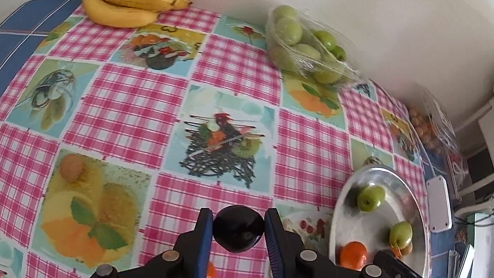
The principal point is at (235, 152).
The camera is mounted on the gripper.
- With axes x right, y forward, z up, give the vector in millimeters that goes from the camera to the dark cherry.
= (1, 113, -40)
